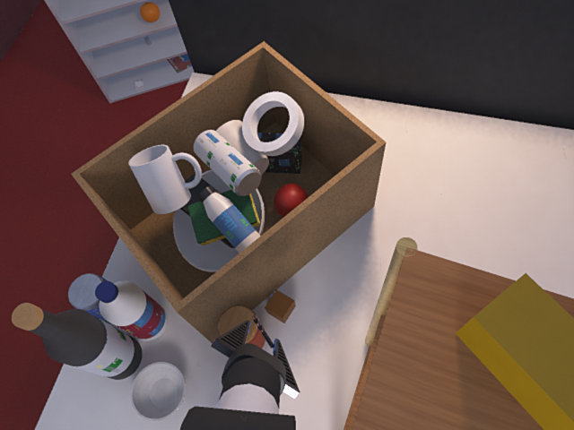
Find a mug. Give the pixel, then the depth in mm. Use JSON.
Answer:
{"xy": [163, 177], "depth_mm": 755}

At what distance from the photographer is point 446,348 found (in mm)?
394

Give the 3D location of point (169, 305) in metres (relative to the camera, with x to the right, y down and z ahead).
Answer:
(-0.217, 0.168, 0.880)

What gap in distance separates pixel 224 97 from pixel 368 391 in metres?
0.63

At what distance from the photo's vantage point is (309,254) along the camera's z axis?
0.87 metres

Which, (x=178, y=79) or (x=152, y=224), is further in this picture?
(x=178, y=79)

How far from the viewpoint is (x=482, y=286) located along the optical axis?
414mm

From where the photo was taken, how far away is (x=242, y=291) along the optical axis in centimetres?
76.2

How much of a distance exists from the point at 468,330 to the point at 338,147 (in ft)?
1.77

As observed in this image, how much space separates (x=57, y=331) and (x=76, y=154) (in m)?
1.53

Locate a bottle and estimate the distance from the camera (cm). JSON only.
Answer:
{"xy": [228, 219], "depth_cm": 75.2}

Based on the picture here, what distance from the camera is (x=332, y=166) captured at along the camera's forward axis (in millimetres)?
946

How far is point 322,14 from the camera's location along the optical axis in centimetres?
90.8

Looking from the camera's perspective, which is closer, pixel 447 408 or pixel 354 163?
pixel 447 408

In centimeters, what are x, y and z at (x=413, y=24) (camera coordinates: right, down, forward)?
(23.3, -34.9, 87.4)

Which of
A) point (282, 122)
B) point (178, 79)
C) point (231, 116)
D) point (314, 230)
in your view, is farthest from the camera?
point (178, 79)

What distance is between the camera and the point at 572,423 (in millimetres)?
316

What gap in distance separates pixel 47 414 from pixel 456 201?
0.83 metres

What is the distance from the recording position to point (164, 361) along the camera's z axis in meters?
0.84
